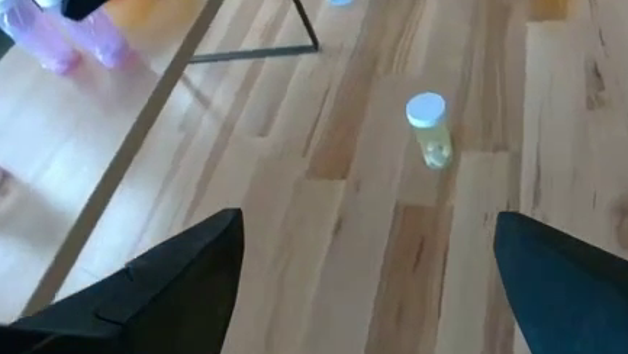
the surface at (224,129) camera distance - 474 mm
the surface at (454,250) camera distance - 317 mm
the surface at (498,343) camera distance - 276 mm
